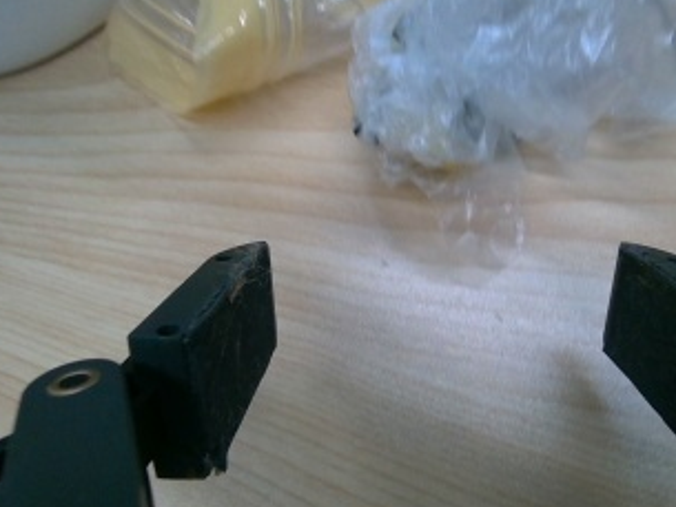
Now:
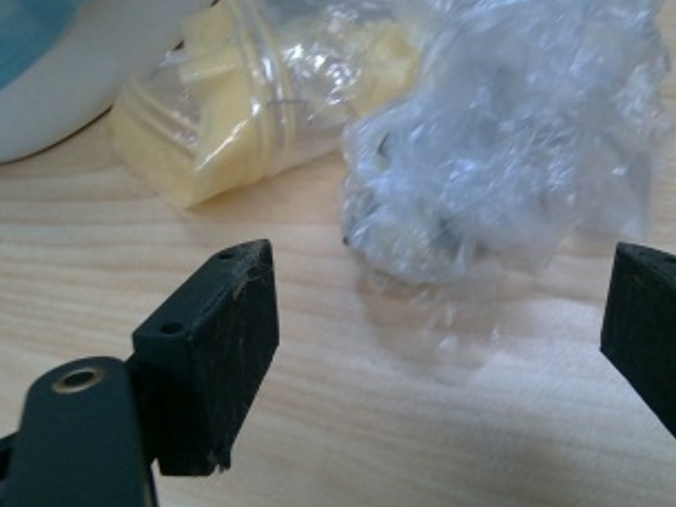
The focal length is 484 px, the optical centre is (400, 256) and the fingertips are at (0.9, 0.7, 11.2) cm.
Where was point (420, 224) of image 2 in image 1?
[438, 103]
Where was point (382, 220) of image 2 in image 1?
[397, 100]
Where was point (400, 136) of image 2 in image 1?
[416, 11]
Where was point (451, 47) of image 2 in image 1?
out of view
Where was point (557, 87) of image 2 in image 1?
out of view
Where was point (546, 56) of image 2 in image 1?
out of view
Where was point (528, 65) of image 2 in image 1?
out of view
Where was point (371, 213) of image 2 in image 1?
[384, 94]
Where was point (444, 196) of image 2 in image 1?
[465, 69]
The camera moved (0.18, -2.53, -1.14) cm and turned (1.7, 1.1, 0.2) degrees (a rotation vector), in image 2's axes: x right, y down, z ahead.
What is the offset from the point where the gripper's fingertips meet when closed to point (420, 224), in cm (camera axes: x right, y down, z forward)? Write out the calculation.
Match in image 1: (438, 103)
Lens distortion: small
Without the rotation = (438, 103) rotated by (-1.7, -1.1, -0.2) degrees = (428, 119)
Parallax in y = 119 - 224 = -105 px
Pixels from centre = 119 - 256 = -137 px
Depth = (focal length × move down - pixels from centre × move ahead) / parallax = (484 × (-2.53) - (-137) × (-1.14)) / (-105) = (-1224.52 - 156.18) / (-105) = -1380.7 / (-105) = 13.1 cm
Right of the camera = (x - centre x) × depth / focal length = (420 - 400) × 13.1 / 484 = 0.5 cm
Down from the camera = (y - centre y) × depth / focal length = (224 - 256) × 13.1 / 484 = -0.9 cm
From the fingertips = (right, down, depth) - fingertips = (0.5, -0.9, 13.1) - (0.9, 0.7, 11.2) = (-0.4, -1.6, 1.9) cm
Between the fingers? no
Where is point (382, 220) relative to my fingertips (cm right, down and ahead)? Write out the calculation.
Match in image 1: (397, 100)
Lens distortion: small
Without the rotation = (397, 100) rotated by (-1.7, -1.1, -0.2) degrees = (387, 116)
Parallax in y = 116 - 220 = -104 px
Pixels from centre = 116 - 256 = -140 px
Depth = (focal length × move down - pixels from centre × move ahead) / parallax = (484 × (-2.53) - (-140) × (-1.14)) / (-104) = (-1224.52 - 159.6) / (-104) = -1384.12 / (-104) = 13.3 cm
Right of the camera = (x - centre x) × depth / focal length = (382 - 400) × 13.3 / 484 = -0.5 cm
Down from the camera = (y - centre y) × depth / focal length = (220 - 256) × 13.3 / 484 = -1.0 cm
From the fingertips = (right, down, depth) - fingertips = (-0.5, -1.0, 13.3) - (0.9, 0.7, 11.2) = (-1.4, -1.7, 2.1) cm
Between the fingers? no
